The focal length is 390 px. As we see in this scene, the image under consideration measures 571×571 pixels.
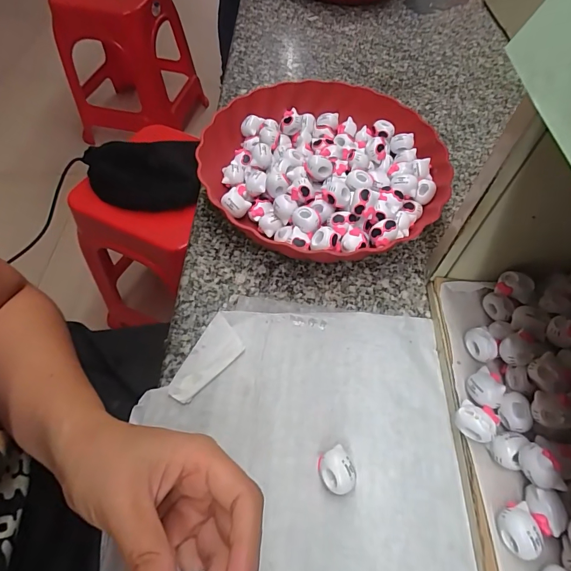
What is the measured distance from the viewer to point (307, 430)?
11.25 inches

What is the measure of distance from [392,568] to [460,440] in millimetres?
88

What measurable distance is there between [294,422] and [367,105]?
0.349 m

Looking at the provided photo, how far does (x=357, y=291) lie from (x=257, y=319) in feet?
0.306

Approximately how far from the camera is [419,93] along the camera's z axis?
0.511 m

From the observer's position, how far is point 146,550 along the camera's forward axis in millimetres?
176

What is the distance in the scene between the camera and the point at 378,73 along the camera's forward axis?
53.8 cm

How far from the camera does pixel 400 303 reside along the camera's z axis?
34.0 centimetres

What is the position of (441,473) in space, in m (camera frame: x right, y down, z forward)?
(0.107, 0.127, 0.272)

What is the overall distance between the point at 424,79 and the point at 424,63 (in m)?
0.045

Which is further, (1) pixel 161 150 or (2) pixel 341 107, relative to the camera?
(1) pixel 161 150

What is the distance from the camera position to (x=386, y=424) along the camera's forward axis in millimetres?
287

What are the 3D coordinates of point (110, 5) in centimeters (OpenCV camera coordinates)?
(-62.0, -99.4, 131.7)

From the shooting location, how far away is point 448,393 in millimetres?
290

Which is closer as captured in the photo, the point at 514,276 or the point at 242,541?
the point at 242,541

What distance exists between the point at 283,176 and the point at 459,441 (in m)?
0.261

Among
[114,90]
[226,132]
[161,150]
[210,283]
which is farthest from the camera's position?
[114,90]

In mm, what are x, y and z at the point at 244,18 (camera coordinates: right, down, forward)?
(-71, -463, 636)

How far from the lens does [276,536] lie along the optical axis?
254mm

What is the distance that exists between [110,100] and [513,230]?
2181mm

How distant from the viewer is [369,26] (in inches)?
24.25

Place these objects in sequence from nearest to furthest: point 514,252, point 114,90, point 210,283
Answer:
1. point 514,252
2. point 210,283
3. point 114,90
